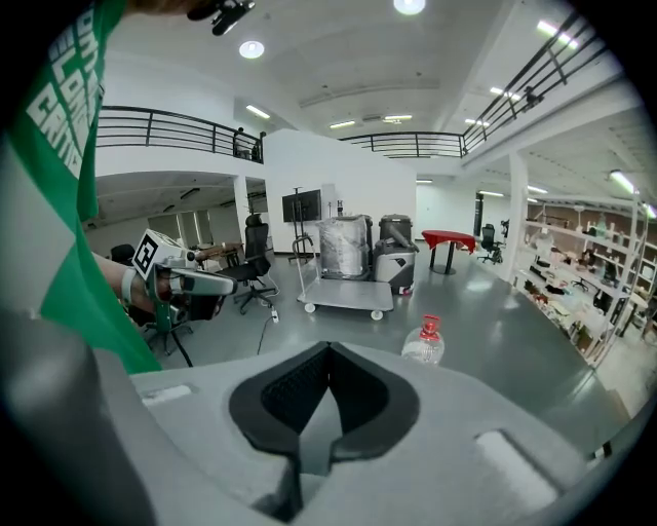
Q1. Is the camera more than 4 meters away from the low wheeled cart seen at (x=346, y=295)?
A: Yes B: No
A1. B

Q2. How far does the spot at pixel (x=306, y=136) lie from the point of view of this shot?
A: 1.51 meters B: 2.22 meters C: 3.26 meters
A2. C

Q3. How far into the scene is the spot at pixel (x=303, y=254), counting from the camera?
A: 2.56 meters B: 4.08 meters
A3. B

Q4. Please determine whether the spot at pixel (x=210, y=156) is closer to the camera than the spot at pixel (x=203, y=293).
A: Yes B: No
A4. B

